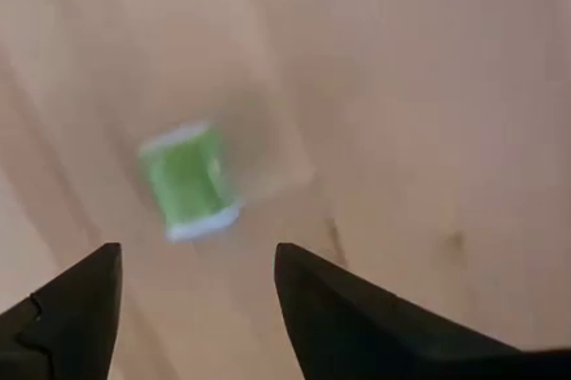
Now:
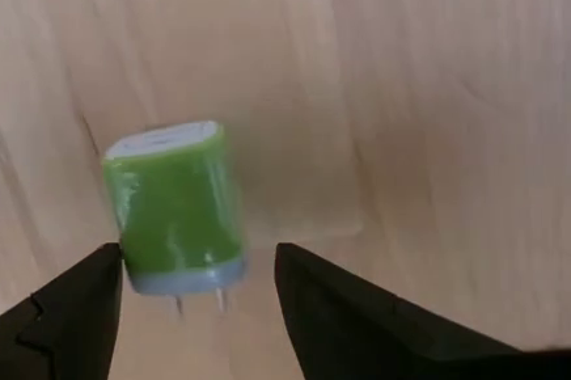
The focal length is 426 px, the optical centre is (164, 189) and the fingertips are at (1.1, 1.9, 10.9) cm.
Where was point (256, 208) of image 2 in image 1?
[238, 168]
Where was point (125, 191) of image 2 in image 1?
[150, 177]
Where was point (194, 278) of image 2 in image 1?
[203, 226]
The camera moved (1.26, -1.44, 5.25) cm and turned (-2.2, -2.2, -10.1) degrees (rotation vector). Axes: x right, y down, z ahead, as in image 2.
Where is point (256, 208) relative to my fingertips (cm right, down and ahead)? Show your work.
Match in image 1: (238, 168)
Lens distortion: small
With the camera's turn undone = (238, 168) rotated by (2.2, 2.2, 10.1) degrees = (259, 166)
Shift in y = 166 − 208 = -42 px
Pixels from centre = 166 − 189 = -23 px
Depth = (focal length × move down − pixels from centre × move ahead) ÷ shift = (426 × (-1.44) − (-23) × 5.25) ÷ (-42) = (-613.44 − (-120.75)) ÷ (-42) = -492.69 ÷ (-42) = 11.7 cm
Right of the camera = (x − centre x) × depth ÷ focal length = (256 − 164) × 11.7 ÷ 426 = 2.5 cm
Down from the camera = (y − centre y) × depth ÷ focal length = (208 − 189) × 11.7 ÷ 426 = 0.5 cm
From the fingertips = (right, down, depth) − fingertips = (2.5, 0.5, 11.7) − (1.1, 1.9, 10.9) = (1.4, -1.4, 0.8) cm
Between the fingers? maybe
